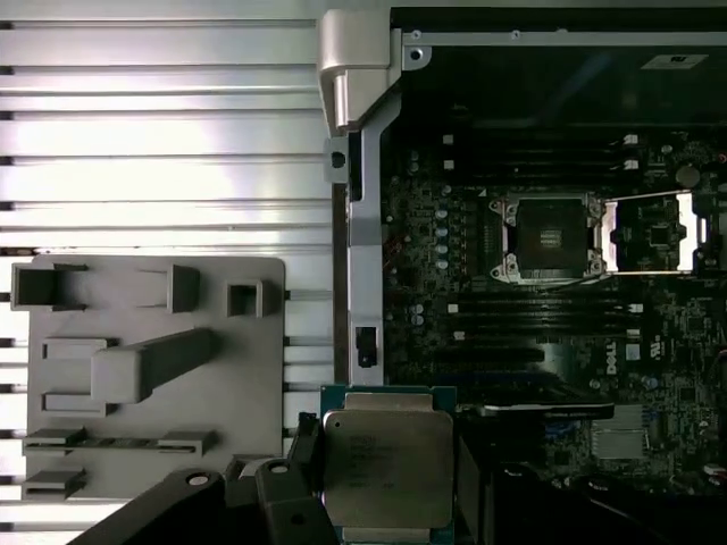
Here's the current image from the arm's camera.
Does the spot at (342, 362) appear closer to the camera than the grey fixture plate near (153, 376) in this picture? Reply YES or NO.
NO
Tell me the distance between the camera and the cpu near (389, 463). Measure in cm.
14.5 centimeters
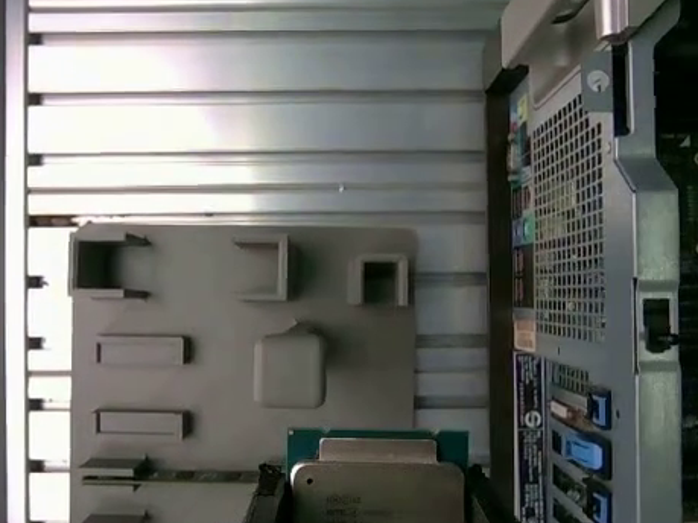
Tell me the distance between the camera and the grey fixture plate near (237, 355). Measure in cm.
38.0 centimeters
